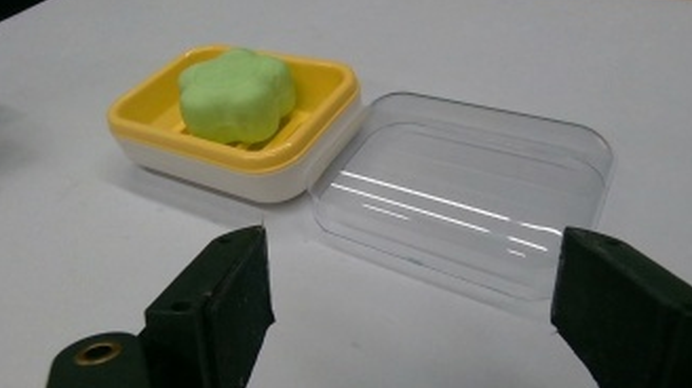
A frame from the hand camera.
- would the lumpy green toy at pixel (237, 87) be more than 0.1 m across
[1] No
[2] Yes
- 1
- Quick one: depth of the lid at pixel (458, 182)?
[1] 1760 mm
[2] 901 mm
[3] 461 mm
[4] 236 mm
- 4
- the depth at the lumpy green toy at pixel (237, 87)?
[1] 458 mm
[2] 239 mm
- 2
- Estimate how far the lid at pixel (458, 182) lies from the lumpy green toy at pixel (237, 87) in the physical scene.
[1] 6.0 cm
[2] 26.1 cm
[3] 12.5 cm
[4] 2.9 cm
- 3
